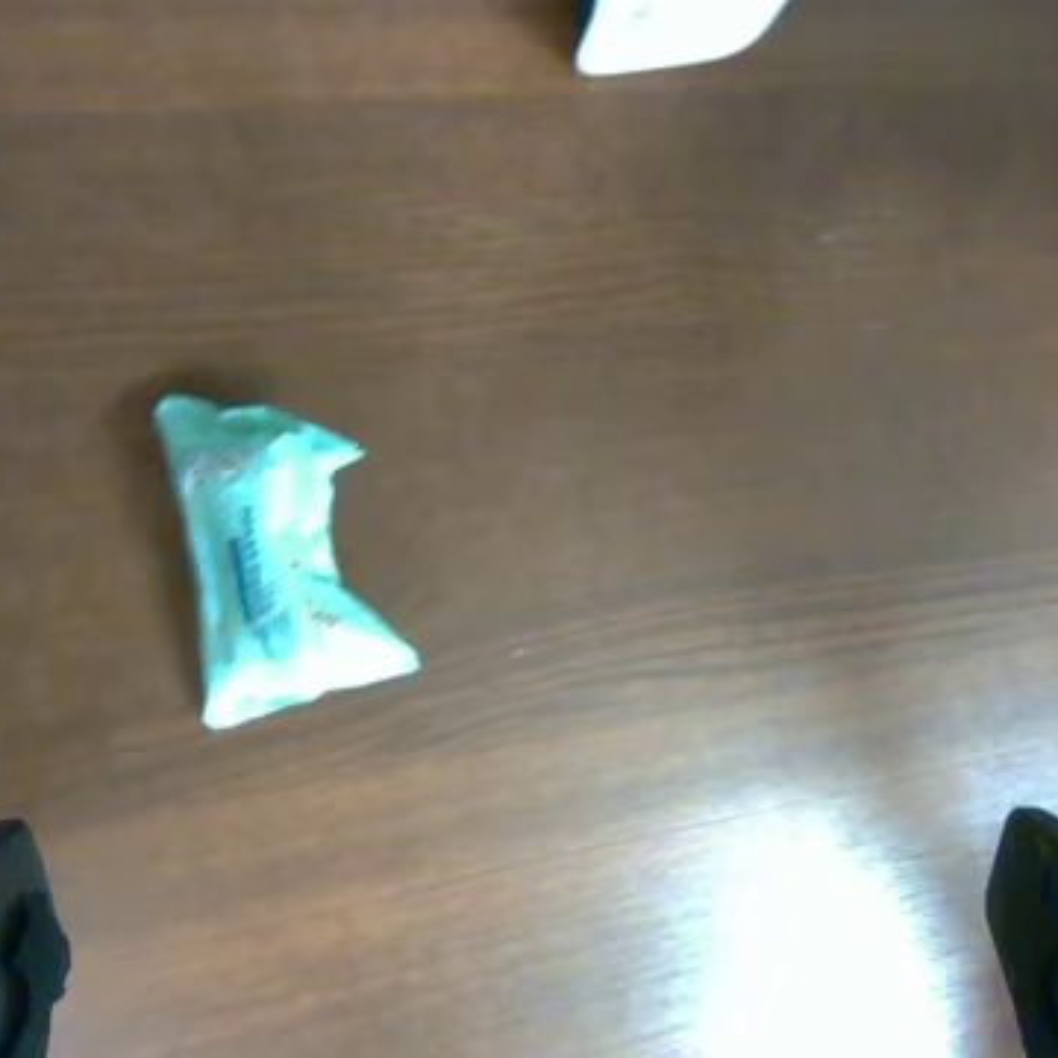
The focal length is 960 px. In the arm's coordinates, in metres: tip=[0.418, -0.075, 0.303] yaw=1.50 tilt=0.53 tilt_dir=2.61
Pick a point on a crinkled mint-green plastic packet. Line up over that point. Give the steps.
Crinkled mint-green plastic packet: at (298, 645)
Where the gripper would land: (338, 627)
Error right in the picture ≈ -0.015 m
Error up in the picture ≈ -0.007 m
Picture right, in the arm's axes = (cos(yaw), sin(yaw)) = (cos(1.50), sin(1.50)) = (0.071, 0.997)
Picture up, in the arm's axes = (-sin(yaw), cos(yaw)) = (-0.997, 0.071)
Move = error right × picture right + error up × picture up = -0.015 × (0.071, 0.997) + (-0.007) × (-0.997, 0.071) = (0.006, -0.015) m
Target = tip + move = (0.418, -0.075) + (0.006, -0.015) = (0.424, -0.090) m
Length of the move = √(0.006² + (-0.015)²) = 0.016 m
Already lined up (within 0.02 m)? 0.016 < 0.02, so yes
